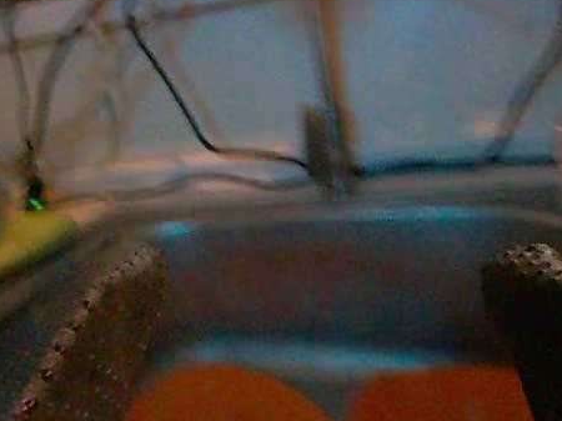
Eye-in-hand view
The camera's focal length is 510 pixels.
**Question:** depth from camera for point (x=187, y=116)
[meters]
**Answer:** 0.563 m.

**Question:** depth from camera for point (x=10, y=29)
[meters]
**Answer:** 0.577 m.

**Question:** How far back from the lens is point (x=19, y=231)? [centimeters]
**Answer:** 48.9 cm.

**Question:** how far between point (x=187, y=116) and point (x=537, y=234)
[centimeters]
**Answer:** 37.2 cm.

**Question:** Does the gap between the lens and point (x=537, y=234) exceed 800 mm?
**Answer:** Nope.

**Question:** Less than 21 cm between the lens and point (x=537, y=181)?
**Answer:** Nope.

